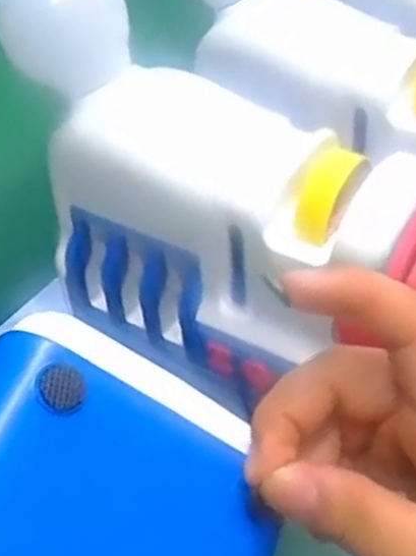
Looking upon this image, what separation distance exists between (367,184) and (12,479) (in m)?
0.20

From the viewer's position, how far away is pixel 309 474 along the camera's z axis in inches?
8.32

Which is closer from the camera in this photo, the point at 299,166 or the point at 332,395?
the point at 332,395

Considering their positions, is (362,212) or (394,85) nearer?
(362,212)

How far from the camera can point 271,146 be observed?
34.8 cm

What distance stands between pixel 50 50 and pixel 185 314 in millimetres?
137

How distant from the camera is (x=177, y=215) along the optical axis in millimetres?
353

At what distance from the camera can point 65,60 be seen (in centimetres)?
35.9

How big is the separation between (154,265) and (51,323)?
0.560 feet

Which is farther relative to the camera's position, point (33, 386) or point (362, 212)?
point (362, 212)

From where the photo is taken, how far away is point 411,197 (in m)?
0.33

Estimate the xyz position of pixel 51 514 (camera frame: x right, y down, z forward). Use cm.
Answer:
(-3.8, 5.8, 19.4)

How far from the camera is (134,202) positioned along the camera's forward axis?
1.191 feet

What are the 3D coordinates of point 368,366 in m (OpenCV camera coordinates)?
(0.046, 0.025, 0.218)

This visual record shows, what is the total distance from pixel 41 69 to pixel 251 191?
0.12m

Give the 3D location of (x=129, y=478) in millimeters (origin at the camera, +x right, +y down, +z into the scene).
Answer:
(-20, 52, 206)

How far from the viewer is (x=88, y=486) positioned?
0.659 ft

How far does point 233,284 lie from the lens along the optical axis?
0.36 m

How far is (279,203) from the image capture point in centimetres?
32.2

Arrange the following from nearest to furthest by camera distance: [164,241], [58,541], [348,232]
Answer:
1. [58,541]
2. [348,232]
3. [164,241]

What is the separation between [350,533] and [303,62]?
286mm

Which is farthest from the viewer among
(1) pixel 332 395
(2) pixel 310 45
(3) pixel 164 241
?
(2) pixel 310 45
